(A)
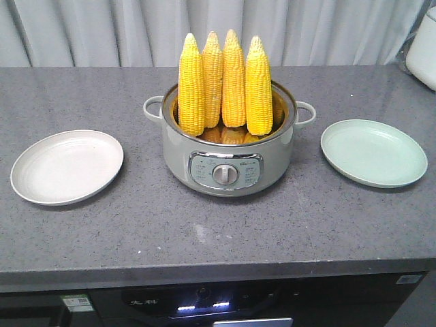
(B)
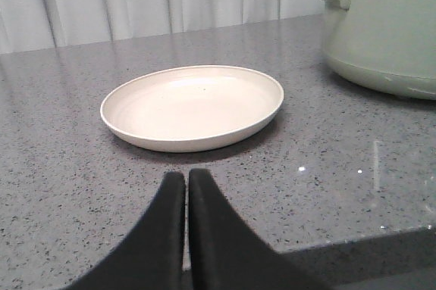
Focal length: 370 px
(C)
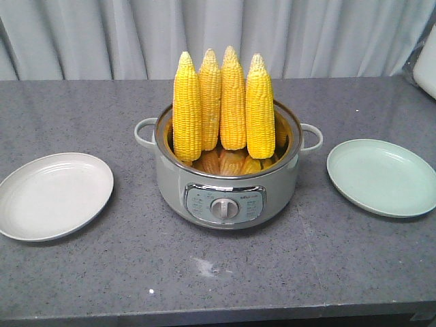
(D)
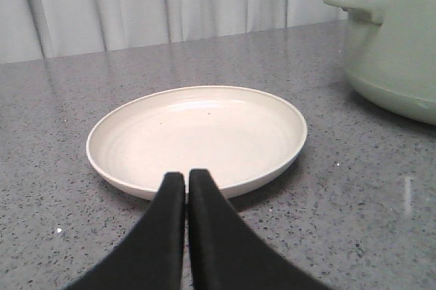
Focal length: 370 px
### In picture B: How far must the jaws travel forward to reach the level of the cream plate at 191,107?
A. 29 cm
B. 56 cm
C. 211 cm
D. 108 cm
A. 29 cm

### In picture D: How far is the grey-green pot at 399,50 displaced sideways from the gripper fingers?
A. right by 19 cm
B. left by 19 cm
A. right by 19 cm

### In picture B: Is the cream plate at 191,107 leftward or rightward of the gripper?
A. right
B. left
A. right

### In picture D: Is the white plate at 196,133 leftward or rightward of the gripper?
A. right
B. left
A. right

